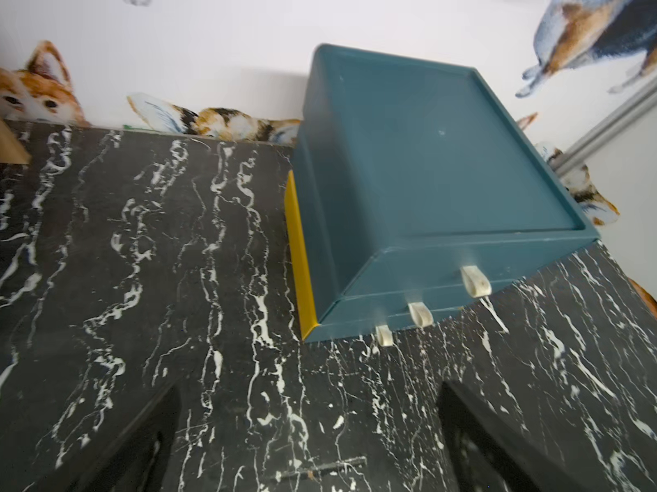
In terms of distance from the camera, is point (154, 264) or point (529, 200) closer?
point (529, 200)

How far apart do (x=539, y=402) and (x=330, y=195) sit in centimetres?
40.3

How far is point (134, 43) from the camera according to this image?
35.2 centimetres

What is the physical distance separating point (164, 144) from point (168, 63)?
0.11m

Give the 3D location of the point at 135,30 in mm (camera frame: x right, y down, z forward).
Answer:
(-253, -265, 340)

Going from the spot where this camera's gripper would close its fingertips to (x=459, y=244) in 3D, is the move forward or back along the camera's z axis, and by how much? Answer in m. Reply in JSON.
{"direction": "forward", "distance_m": 0.079}

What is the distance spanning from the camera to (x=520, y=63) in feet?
1.58

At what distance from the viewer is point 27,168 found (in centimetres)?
34.5

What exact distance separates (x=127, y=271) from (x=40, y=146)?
0.24 meters

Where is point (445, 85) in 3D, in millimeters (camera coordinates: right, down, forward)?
(113, -147, 273)

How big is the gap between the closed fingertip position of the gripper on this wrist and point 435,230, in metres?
0.12

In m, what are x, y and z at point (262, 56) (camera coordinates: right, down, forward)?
(-0.098, -0.262, 0.395)

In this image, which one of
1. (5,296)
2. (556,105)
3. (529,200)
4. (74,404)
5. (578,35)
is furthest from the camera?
(556,105)

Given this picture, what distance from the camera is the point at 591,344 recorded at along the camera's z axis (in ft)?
1.53

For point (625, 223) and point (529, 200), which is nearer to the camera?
point (529, 200)

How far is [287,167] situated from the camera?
1.539ft

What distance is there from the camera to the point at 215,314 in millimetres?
327

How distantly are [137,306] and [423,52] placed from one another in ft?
1.70

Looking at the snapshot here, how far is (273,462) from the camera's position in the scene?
0.28 m

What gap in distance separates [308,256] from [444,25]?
1.238ft

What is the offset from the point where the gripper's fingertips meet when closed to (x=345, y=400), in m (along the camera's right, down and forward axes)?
(0.025, 0.119, 0.229)

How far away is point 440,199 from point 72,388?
0.37m

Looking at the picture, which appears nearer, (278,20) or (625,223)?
(278,20)

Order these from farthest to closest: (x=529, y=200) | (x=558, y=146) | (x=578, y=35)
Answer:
(x=558, y=146)
(x=578, y=35)
(x=529, y=200)

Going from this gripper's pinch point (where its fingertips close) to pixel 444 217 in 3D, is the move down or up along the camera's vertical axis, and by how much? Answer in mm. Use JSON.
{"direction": "up", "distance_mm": 66}

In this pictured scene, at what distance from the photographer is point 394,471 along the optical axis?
0.31 meters

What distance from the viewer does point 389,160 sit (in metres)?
0.20
